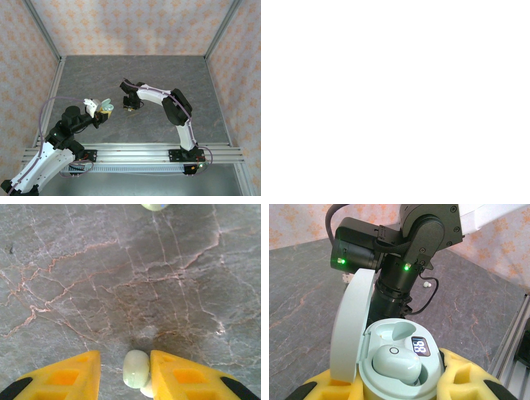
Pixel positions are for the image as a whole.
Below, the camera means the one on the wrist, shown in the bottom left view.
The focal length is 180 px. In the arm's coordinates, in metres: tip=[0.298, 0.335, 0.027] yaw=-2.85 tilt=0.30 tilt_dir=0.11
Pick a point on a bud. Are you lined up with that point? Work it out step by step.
Bud: pixel (136, 368)
Spot straight below the gripper: (125, 358)
Error right in the picture ≈ 0.007 m
Error up in the picture ≈ -0.001 m
Picture right, in the arm's axes = (cos(yaw), sin(yaw)) = (cos(-2.85), sin(-2.85)) = (-0.958, -0.287)
Picture up, in the arm's axes = (-sin(yaw), cos(yaw)) = (0.287, -0.958)
Move = error right · picture right + error up · picture up = 0.007 · (-0.958, -0.287) + (-0.001) · (0.287, -0.958) = (-0.007, -0.001) m
Goal = tip + move = (0.298, 0.335) + (-0.007, -0.001) = (0.291, 0.334) m
Length of the move = √((-0.007)² + (-0.001)²) = 0.007 m
Lined up (within 0.02 m)? 0.007 < 0.02, so yes
